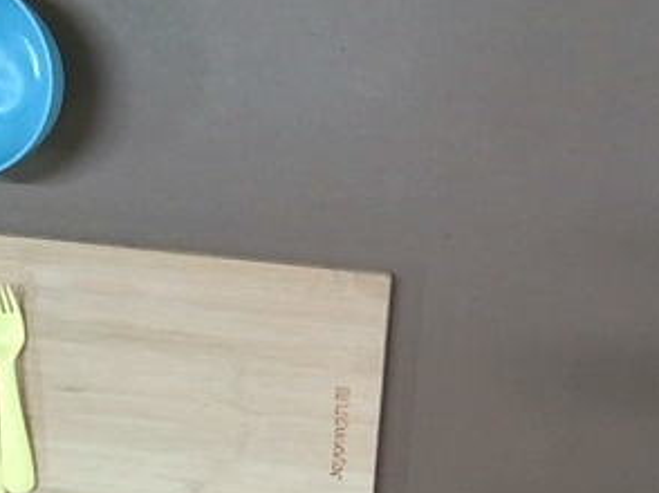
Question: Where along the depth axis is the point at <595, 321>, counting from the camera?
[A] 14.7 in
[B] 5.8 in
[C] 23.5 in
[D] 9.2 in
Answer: C

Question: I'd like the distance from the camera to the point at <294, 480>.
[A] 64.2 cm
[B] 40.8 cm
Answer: A

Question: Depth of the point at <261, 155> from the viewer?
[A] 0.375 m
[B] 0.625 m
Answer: B

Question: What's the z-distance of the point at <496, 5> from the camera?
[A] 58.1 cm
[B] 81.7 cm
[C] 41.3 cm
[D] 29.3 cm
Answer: A

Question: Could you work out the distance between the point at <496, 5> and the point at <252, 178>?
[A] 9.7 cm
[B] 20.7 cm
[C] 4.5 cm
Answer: B

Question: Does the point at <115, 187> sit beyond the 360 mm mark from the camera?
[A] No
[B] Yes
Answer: B

